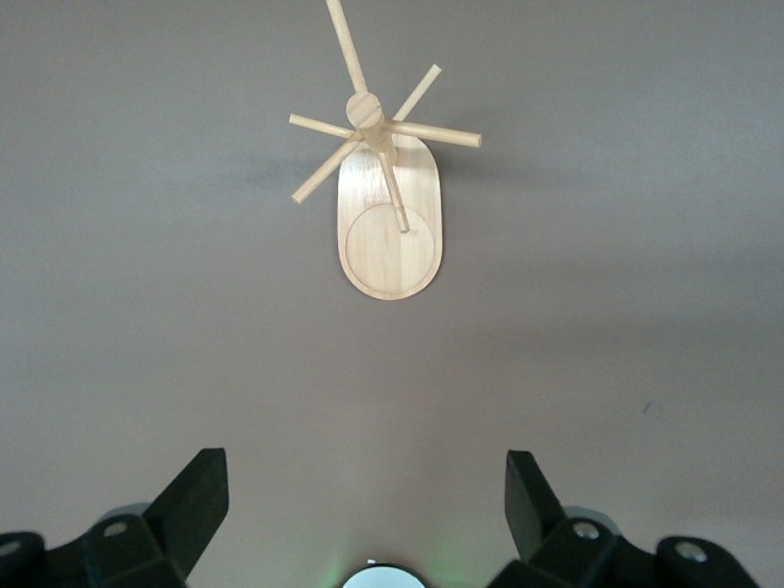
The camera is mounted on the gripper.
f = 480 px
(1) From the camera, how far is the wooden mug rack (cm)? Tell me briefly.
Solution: Maybe 62.4 cm.
